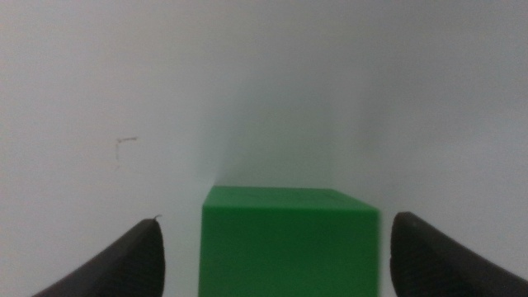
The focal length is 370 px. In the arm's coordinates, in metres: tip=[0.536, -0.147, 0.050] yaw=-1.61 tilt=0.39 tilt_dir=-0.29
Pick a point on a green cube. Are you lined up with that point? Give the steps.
Green cube: at (290, 238)
Where the gripper would land: (279, 240)
Offset right in the picture ≈ 0.003 m
Offset up in the picture ≈ 0.002 m
Picture right, in the arm's axes = (cos(yaw), sin(yaw)) = (cos(-1.61), sin(-1.61)) = (-0.039, -0.999)
Picture up, in the arm's axes = (-sin(yaw), cos(yaw)) = (0.999, -0.039)
Move = offset right × picture right + offset up × picture up = 0.003 × (-0.039, -0.999) + 0.002 × (0.999, -0.039) = (0.002, -0.003) m
Target = tip + move = (0.536, -0.147) + (0.002, -0.003) = (0.538, -0.150) m
Length of the move = √(0.002² + (-0.003)²) = 0.004 m
Lined up (within 0.02 m)? 0.004 < 0.02, so yes
